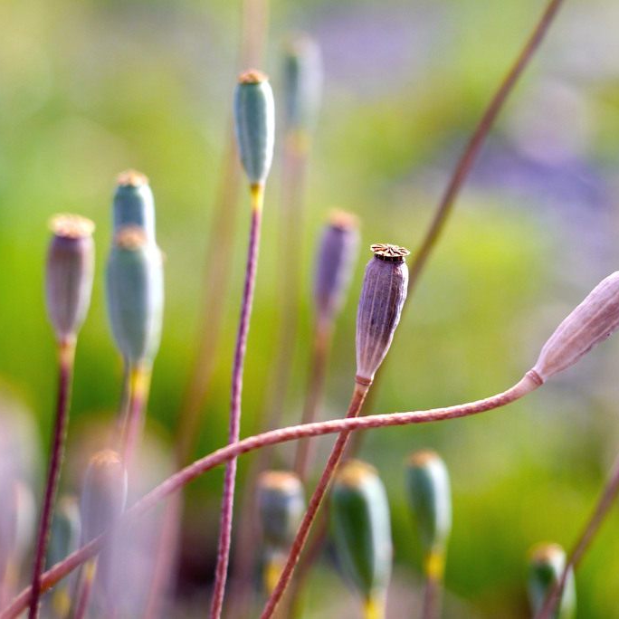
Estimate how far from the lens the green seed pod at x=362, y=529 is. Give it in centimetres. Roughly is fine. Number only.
15
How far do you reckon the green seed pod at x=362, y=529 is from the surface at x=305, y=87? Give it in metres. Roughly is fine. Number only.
0.08
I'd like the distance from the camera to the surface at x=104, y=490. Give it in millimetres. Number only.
140
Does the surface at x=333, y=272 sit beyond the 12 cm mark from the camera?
yes
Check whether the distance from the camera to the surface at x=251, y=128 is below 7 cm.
no
